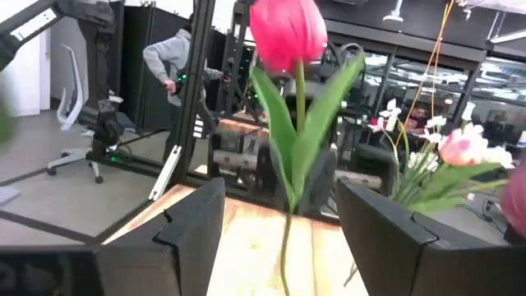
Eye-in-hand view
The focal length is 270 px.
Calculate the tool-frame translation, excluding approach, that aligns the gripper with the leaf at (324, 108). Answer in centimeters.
Right by 2.6 centimeters, up by 2.0 centimeters.
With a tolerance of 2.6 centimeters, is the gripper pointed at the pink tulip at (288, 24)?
No.
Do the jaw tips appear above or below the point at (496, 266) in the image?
Above.
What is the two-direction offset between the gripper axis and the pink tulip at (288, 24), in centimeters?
Right by 0.2 centimeters, up by 6.5 centimeters.
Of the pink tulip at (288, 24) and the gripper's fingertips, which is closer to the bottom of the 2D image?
The gripper's fingertips.
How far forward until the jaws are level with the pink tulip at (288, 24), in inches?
1.8 inches.
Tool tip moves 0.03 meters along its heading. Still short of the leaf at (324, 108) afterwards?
Yes.
